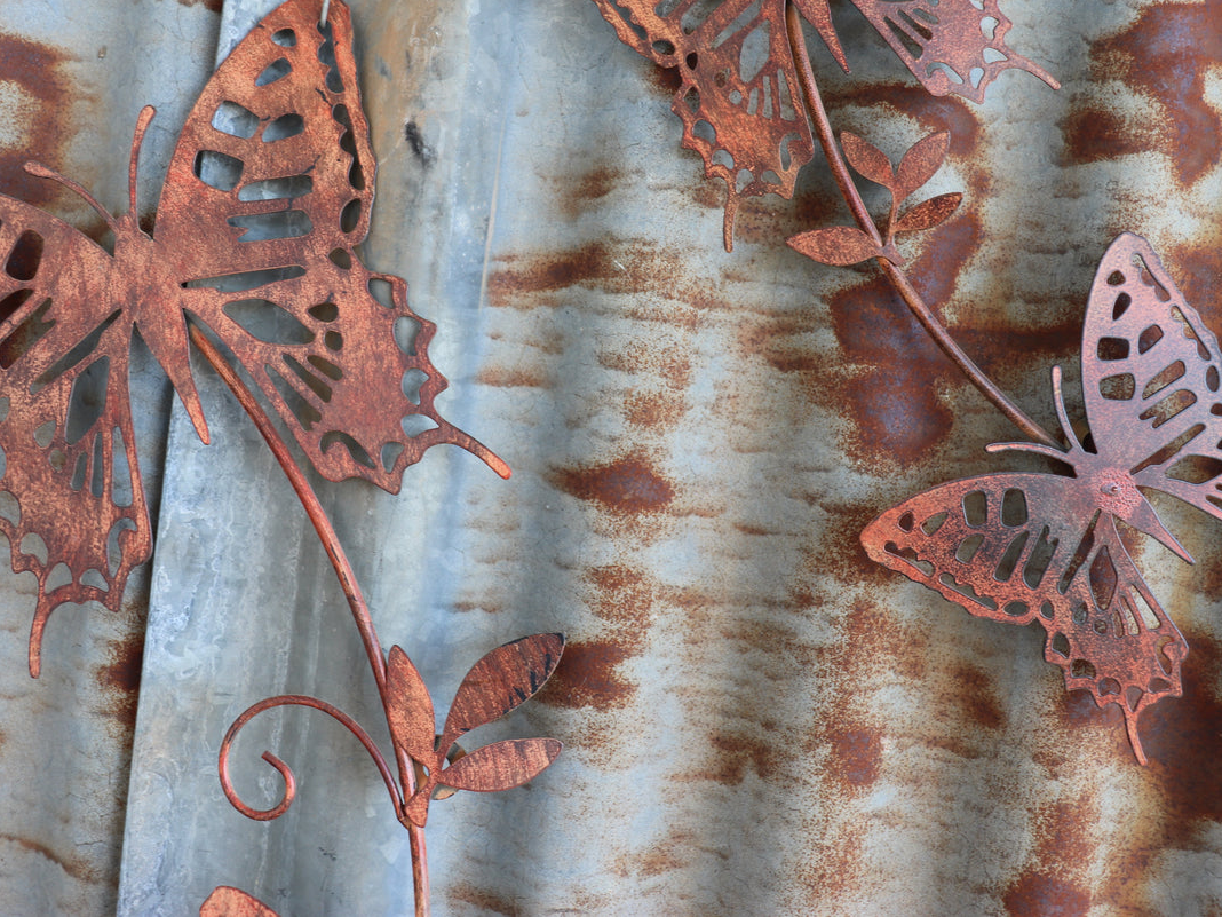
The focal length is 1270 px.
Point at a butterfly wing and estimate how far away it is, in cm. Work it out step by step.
Pixel: (298, 248)
Endpoints: (243, 40), (382, 487)
Size in pixels = sqrt((382 - 243)**2 + (487 - 40)**2) = 468 px
Actual size ~ 14.0 cm
Distance = focal length * actual size / size in pixels = 1270 * 14.0 / 468 = 38.0 cm
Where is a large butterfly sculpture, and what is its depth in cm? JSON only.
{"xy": [190, 268], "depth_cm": 37.6}
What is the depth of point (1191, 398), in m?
0.39
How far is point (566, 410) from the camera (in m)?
0.41
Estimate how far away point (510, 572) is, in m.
0.41
